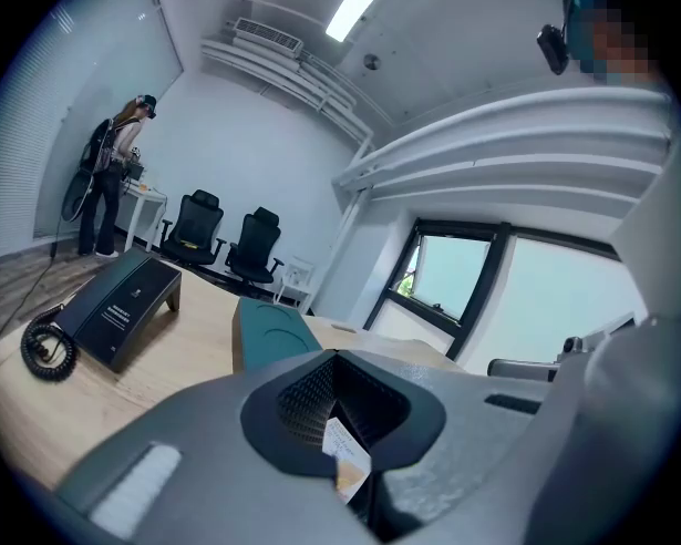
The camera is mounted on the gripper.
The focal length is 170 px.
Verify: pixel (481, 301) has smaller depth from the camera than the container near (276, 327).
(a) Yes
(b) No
b
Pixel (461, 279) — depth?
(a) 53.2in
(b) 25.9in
a
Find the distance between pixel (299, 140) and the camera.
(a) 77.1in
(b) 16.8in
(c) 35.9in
a
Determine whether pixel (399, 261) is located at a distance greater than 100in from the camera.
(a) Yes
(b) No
b
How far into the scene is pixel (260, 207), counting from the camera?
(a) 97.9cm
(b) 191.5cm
b
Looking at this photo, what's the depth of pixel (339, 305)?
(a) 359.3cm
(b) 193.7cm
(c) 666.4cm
b
